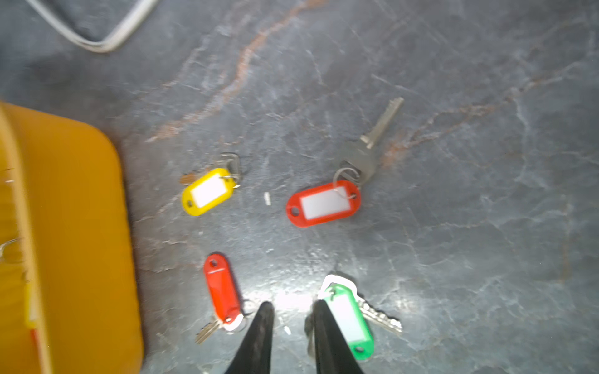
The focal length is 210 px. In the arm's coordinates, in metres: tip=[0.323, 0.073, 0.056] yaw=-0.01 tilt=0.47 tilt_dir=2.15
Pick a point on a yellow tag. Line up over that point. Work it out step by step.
Yellow tag: pixel (209, 191)
Spot straight below the gripper: (314, 261)
Offset right in the image ≈ -0.077 m
Offset up in the image ≈ 0.041 m
Image right, in the arm's axes = (cos(yaw), sin(yaw)) = (cos(-0.01), sin(-0.01)) = (1.000, -0.010)
Image up, in the arm's axes = (-sin(yaw), cos(yaw)) = (0.010, 1.000)
Move = offset right × image right + offset up × image up = -0.077 × (1.000, -0.010) + 0.041 × (0.010, 1.000) = (-0.077, 0.042) m
New position = tip + move = (0.323, 0.073) + (-0.077, 0.042) = (0.246, 0.115) m
Distance to move = √((-0.077)² + 0.042²) = 0.088 m
Lined up already (within 0.02 m)? 0.088 ≥ 0.02, so no
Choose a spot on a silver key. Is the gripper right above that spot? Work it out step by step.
Silver key: pixel (356, 153)
Spot straight below the gripper: (314, 261)
Offset right in the image ≈ 0.025 m
Offset up in the image ≈ 0.066 m
Image right, in the arm's axes = (cos(yaw), sin(yaw)) = (cos(-0.01), sin(-0.01)) = (1.000, -0.010)
Image up, in the arm's axes = (-sin(yaw), cos(yaw)) = (0.010, 1.000)
Move = offset right × image right + offset up × image up = 0.025 × (1.000, -0.010) + 0.066 × (0.010, 1.000) = (0.026, 0.066) m
New position = tip + move = (0.323, 0.073) + (0.026, 0.066) = (0.349, 0.139) m
Distance to move = √(0.026² + 0.066²) = 0.071 m
Lined up (within 0.02 m)? 0.071 ≥ 0.02, so no
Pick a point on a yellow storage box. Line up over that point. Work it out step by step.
Yellow storage box: pixel (63, 211)
Spot straight below the gripper: (314, 261)
Offset right in the image ≈ -0.147 m
Offset up in the image ≈ 0.032 m
Image right, in the arm's axes = (cos(yaw), sin(yaw)) = (cos(-0.01), sin(-0.01)) = (1.000, -0.010)
Image up, in the arm's axes = (-sin(yaw), cos(yaw)) = (0.010, 1.000)
Move = offset right × image right + offset up × image up = -0.147 × (1.000, -0.010) + 0.032 × (0.010, 1.000) = (-0.147, 0.033) m
New position = tip + move = (0.323, 0.073) + (-0.147, 0.033) = (0.176, 0.106) m
Distance to move = √((-0.147)² + 0.033²) = 0.151 m
Lined up already (within 0.02 m)? 0.151 ≥ 0.02, so no
